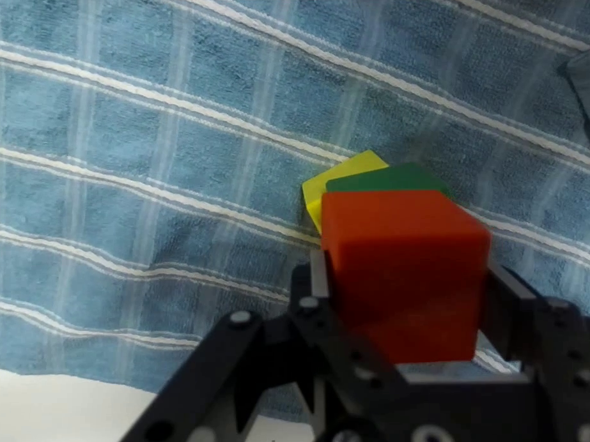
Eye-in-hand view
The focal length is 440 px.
Give an estimate of the distance between the spot at (246,186) and the red block at pixel (411,282). Tell me briefly. -> That's roughly 16.0 cm.
Estimate depth: the spot at (488,415). Tell me briefly. -> Somewhere near 8.1 cm.
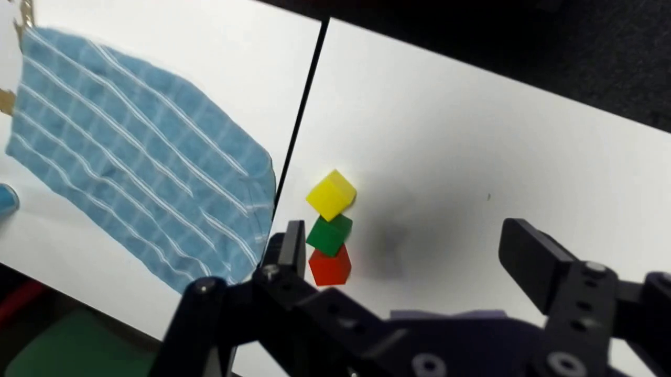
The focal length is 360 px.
Give an estimate of the distance between the blue towel at pixel (142,157) and the table at pixel (445,131). Tell me briefly. -> That's roughly 50.9 cm.
Estimate depth: the table at pixel (445,131). Tell me briefly. -> Somewhere near 48.2 cm.
